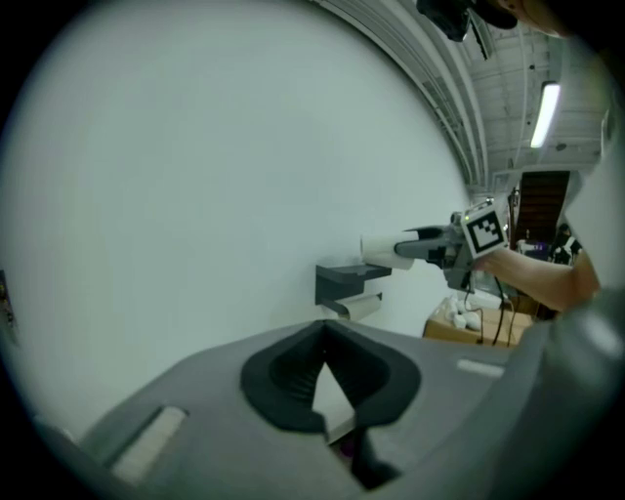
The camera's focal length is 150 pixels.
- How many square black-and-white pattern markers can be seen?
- There is one black-and-white marker.
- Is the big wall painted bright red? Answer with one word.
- No
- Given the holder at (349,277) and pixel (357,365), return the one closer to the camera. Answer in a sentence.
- I'd say pixel (357,365).
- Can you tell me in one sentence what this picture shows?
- A fisheye view from a gripper shows a pale wall with a dark wall-mounted holder, and a person's arm with another gripper holding a white roll beside it.
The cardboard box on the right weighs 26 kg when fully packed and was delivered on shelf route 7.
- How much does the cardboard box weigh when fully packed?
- It weighs 26 kg when fully packed.
